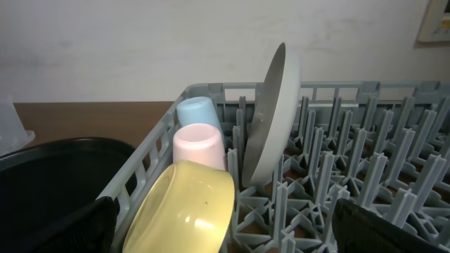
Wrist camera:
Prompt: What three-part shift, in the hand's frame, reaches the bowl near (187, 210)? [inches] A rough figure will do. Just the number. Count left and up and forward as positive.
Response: (+1, -2, +2)

